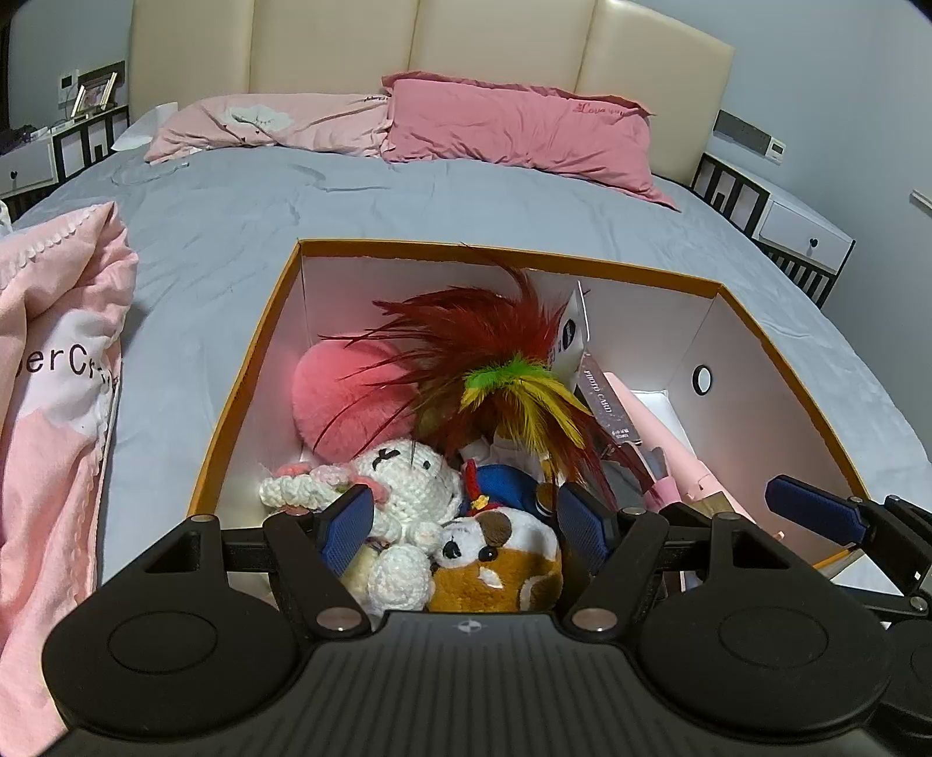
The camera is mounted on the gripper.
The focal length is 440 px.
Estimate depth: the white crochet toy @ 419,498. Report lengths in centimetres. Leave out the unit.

20

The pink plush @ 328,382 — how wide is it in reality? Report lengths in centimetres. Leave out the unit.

7

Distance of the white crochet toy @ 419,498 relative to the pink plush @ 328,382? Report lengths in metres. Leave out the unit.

0.09

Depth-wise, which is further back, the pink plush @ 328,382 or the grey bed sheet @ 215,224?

grey bed sheet

